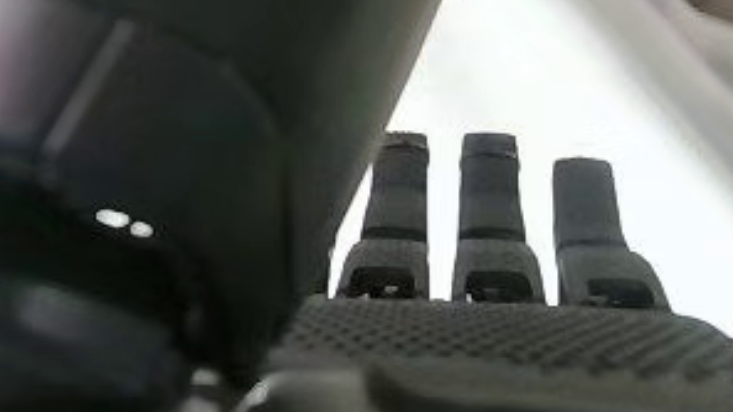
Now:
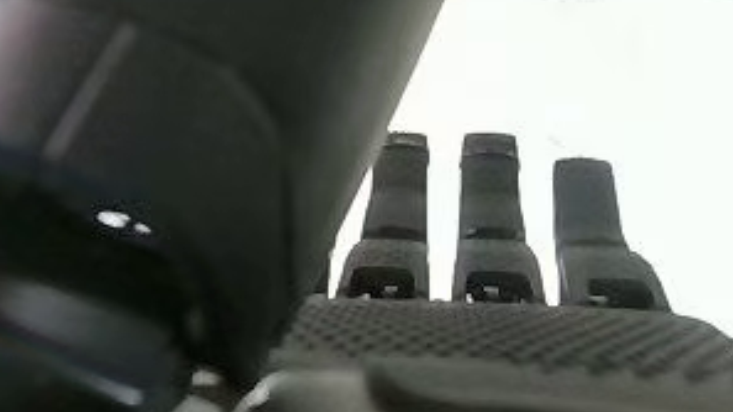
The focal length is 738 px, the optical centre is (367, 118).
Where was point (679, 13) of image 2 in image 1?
[655, 226]
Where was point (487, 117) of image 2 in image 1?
hidden
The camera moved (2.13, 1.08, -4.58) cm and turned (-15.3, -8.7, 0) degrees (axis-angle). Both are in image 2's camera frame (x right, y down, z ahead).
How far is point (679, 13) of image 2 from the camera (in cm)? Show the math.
In image 1: (655, 226)
Lens distortion: small
Without the rotation = (655, 226) rotated by (15.3, 8.7, 0) degrees = (793, 28)
Parallax in x = 793 − 679 = 114 px
Pixels from centre = 793 − 367 = 426 px
Depth = (focal length × move right − pixels from centre × move ahead) ÷ parallax = (738 × 2.13 − 426 × (-4.58)) ÷ 114 = (1571.94 − (-1951.08)) ÷ 114 = 3523.02 ÷ 114 = 30.9 cm
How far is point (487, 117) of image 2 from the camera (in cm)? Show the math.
In image 1: hidden, so can't triangulate
Depth ≈ 37.4 cm
